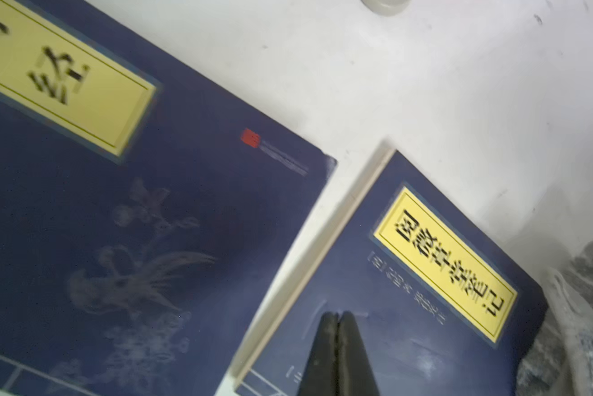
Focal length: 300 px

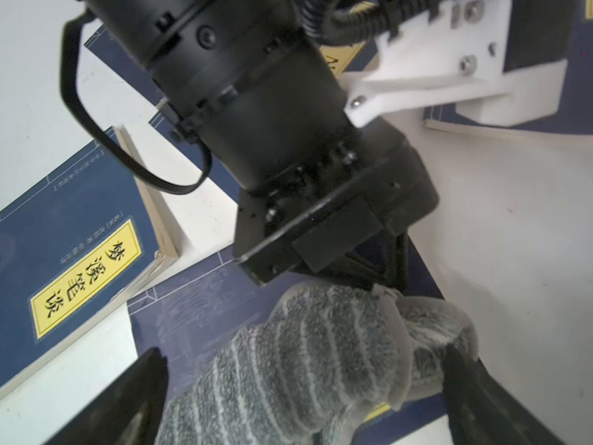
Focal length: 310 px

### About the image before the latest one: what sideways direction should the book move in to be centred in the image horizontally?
Left.

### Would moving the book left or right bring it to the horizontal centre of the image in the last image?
Right.

